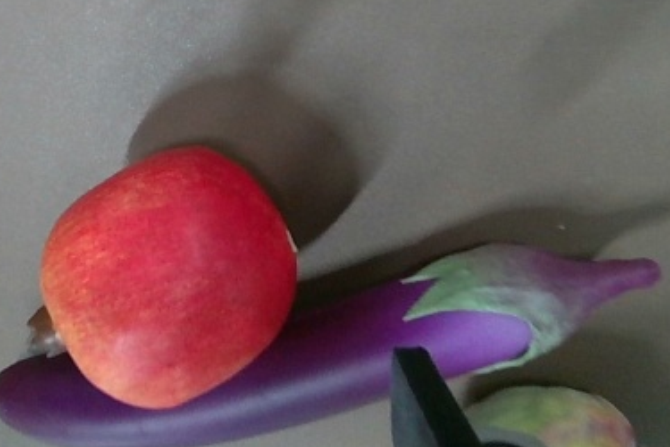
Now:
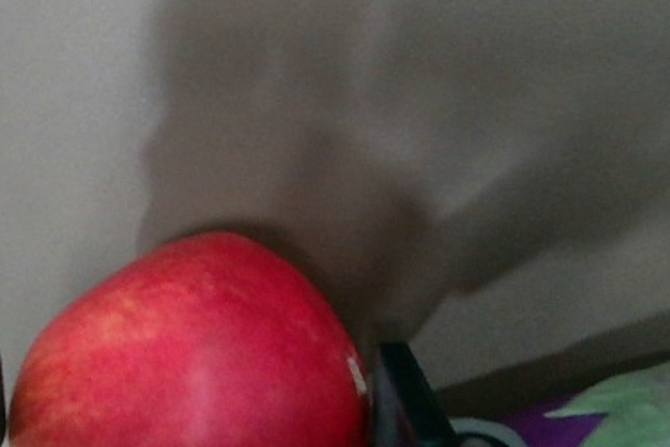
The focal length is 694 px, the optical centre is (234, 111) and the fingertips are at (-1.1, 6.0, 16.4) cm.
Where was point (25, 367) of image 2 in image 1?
[59, 232]
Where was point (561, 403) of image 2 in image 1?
[413, 272]
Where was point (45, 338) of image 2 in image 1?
[73, 212]
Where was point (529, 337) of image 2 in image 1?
[397, 229]
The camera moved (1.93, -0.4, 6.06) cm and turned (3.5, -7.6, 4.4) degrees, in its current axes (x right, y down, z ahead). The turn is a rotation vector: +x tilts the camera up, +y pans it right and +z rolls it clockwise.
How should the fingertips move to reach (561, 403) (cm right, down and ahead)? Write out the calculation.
Match in image 1: (413, 272)
Lens distortion: small
Corrected for the turn = (413, 272) rotated by (-3.5, 7.6, -4.4) degrees = (534, 307)
Disparity in y = 307 - 403 = -96 px
Pixels from centre = 307 - 111 = 196 px
Depth = (focal length × move down - pixels from centre × move ahead) / disparity = (694 × (-0.4) - 196 × 6.06) / (-96) = (-277.6 - 1187.76) / (-96) = -1465.36 / (-96) = 15.3 cm
Right of the camera = (x - centre x) × depth / focal length = (561 - 234) × 15.3 / 694 = 7.2 cm
Down from the camera = (y - centre y) × depth / focal length = (403 - 111) × 15.3 / 694 = 6.4 cm
Offset = (right, down, depth) - fingertips = (7.2, 6.4, 15.3) - (-1.1, 6.0, 16.4) = (8.3, 0.4, -1.1) cm
Between the fingers? no
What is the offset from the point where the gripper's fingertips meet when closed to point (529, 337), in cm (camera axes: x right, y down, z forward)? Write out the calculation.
Match in image 1: (397, 229)
Lens distortion: small
Corrected for the turn = (397, 229) rotated by (-3.5, 7.6, -4.4) degrees = (511, 262)
Disparity in y = 262 - 337 = -75 px
Pixels from centre = 262 - 111 = 151 px
Depth = (focal length × move down - pixels from centre × move ahead) / disparity = (694 × (-0.4) - 151 × 6.06) / (-75) = (-277.6 - 915.06) / (-75) = -1192.66 / (-75) = 15.9 cm
Right of the camera = (x - centre x) × depth / focal length = (529 - 234) × 15.9 / 694 = 6.8 cm
Down from the camera = (y - centre y) × depth / focal length = (337 - 111) × 15.9 / 694 = 5.2 cm
Offset = (right, down, depth) - fingertips = (6.8, 5.2, 15.9) - (-1.1, 6.0, 16.4) = (7.9, -0.8, -0.5) cm
Between the fingers? no
